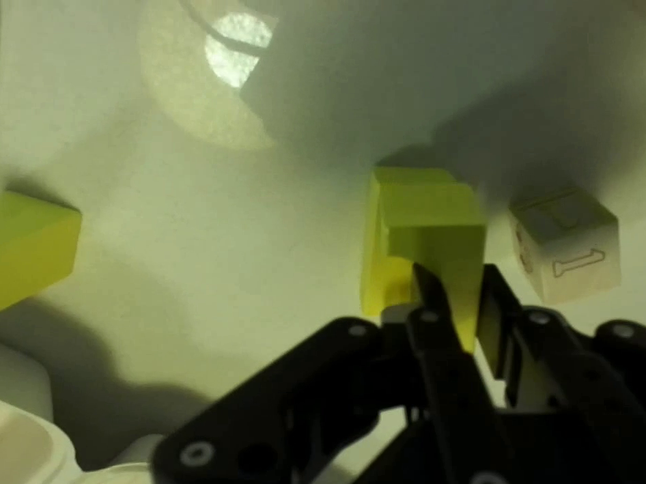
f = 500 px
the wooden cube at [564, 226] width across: 1.5in.
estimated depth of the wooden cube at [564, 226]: 7.1in.
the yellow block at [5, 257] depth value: 6.2in.
